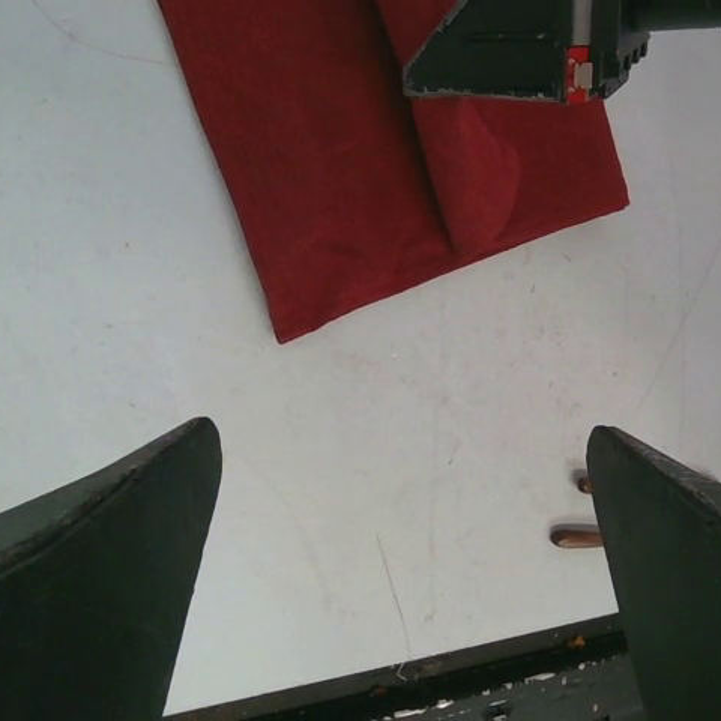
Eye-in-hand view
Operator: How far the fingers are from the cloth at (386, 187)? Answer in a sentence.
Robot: The cloth at (386, 187) is 9.2 inches away.
